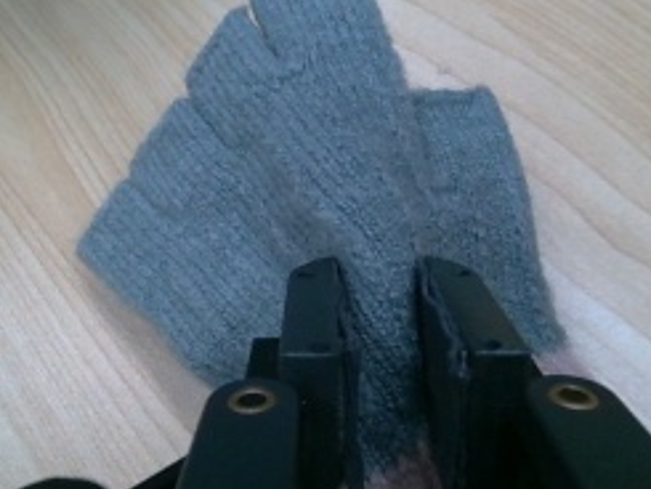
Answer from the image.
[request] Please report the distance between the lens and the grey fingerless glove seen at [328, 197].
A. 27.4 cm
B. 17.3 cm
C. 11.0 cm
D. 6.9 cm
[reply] C
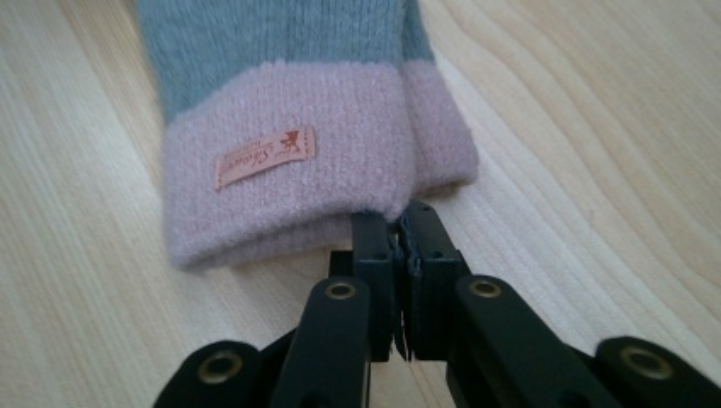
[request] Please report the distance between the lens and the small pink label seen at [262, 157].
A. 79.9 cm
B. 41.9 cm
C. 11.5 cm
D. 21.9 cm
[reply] C
